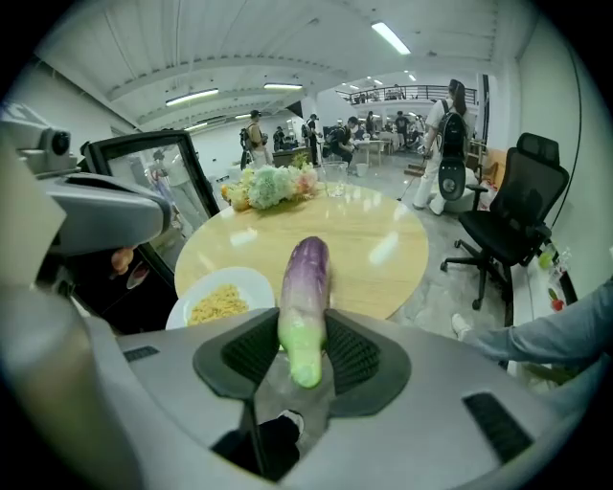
Question: Report the depth value at pixel (x=374, y=166). Roughly is fine.
Answer: 3256 mm

Question: Report the depth value at pixel (x=428, y=181). Roughly is fine.
Answer: 1368 mm

Question: Report the depth value at pixel (x=226, y=263). Roughly is fine.
Answer: 244 mm

Question: Report the depth value at pixel (x=381, y=245). Roughly is fine.
Answer: 228 mm

Question: Report the depth value at pixel (x=248, y=256). Roughly is fine.
Answer: 252 mm

Question: Report the depth value at pixel (x=273, y=350). Roughly is fine.
Answer: 86 mm

